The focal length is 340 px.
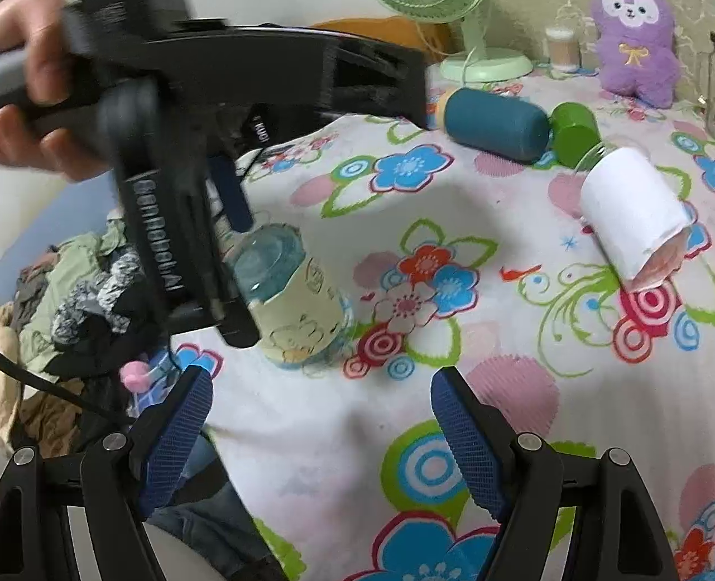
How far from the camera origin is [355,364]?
212mm

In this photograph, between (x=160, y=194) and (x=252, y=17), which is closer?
(x=160, y=194)

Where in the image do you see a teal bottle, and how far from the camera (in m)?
(497, 124), 0.273 m

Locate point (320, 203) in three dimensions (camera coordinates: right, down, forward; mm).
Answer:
(-37, -90, 347)

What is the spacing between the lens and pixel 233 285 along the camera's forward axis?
0.442ft

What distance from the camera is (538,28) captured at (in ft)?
1.37

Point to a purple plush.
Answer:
[633,29]

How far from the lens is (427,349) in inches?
7.98

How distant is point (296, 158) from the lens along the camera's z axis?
0.45m

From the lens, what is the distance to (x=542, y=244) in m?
0.22

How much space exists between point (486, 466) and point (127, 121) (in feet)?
0.45

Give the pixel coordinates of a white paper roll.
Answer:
[630,216]

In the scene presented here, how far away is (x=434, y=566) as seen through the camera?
121 mm

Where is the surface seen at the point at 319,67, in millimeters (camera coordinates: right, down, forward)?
(-10, -69, 90)

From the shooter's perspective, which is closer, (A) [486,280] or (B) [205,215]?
(B) [205,215]

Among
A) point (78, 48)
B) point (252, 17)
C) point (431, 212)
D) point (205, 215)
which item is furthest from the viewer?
point (252, 17)

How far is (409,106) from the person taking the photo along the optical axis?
108mm

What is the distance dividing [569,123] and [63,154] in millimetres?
350

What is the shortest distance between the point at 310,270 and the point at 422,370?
8.7 centimetres

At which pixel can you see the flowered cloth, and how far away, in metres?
[407,407], 0.182 metres

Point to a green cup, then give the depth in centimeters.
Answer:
(575, 126), 23.0 centimeters

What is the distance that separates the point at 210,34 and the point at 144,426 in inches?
4.45
